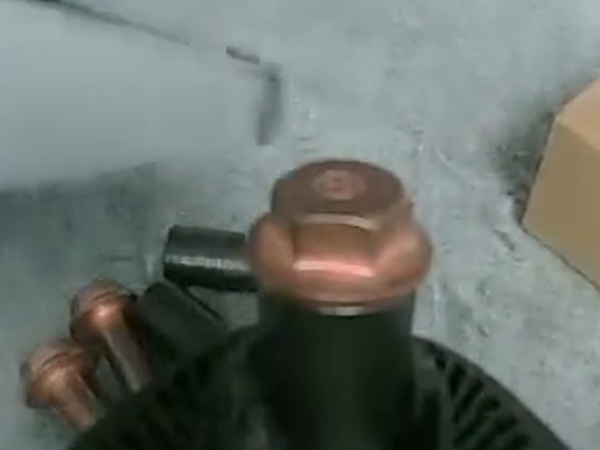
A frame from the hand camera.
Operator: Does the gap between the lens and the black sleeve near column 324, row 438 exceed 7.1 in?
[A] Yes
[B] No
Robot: B
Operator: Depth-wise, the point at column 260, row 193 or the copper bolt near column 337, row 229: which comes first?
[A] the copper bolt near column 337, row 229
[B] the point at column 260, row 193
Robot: A
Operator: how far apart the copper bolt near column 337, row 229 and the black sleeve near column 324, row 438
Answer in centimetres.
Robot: 2.6 cm
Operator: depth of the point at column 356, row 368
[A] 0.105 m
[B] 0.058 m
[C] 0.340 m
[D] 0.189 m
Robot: A
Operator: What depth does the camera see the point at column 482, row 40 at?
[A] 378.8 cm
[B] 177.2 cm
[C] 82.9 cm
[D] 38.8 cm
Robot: D
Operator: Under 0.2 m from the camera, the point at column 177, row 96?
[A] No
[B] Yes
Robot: B
